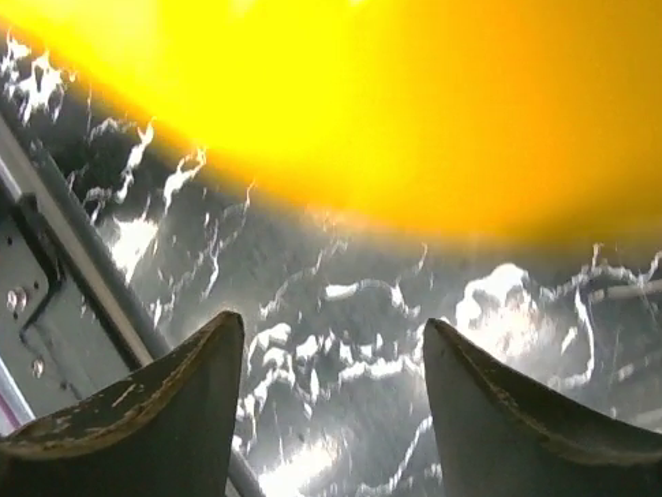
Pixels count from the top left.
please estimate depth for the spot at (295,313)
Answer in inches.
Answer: I'd say 11.3 inches.
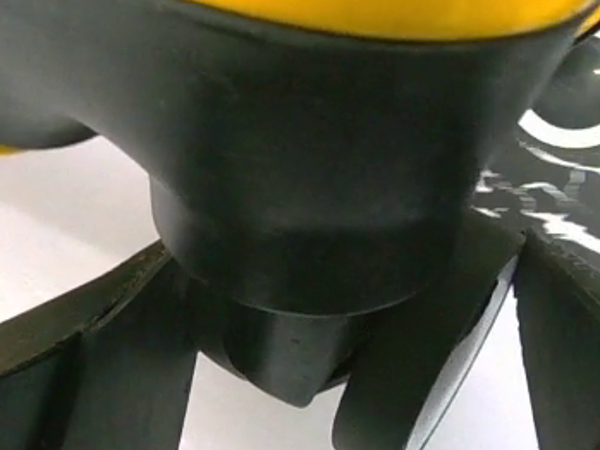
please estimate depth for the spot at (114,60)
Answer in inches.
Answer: I'd say 2.8 inches.
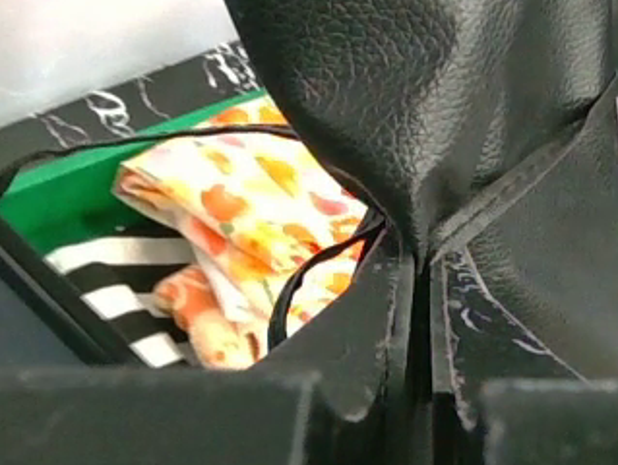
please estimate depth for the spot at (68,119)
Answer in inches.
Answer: I'd say 23.7 inches.
